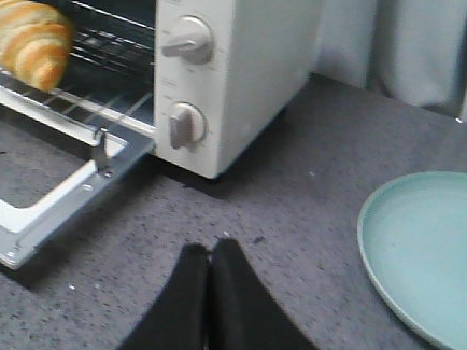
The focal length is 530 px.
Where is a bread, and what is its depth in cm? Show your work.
Location: (26, 36)
Opposite edges: (13, 73), (36, 3)
Apparent span = sqrt((36 - 13)**2 + (73 - 3)**2) = 74 px
True span ~ 7.0 cm
Depth = focal length * true span / apparent span = 530 * 7.0 / 74 = 50.1 cm
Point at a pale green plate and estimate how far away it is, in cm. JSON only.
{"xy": [460, 246], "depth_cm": 45.0}
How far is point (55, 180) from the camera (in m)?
0.488
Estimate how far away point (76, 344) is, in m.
0.359
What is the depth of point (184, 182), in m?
0.502
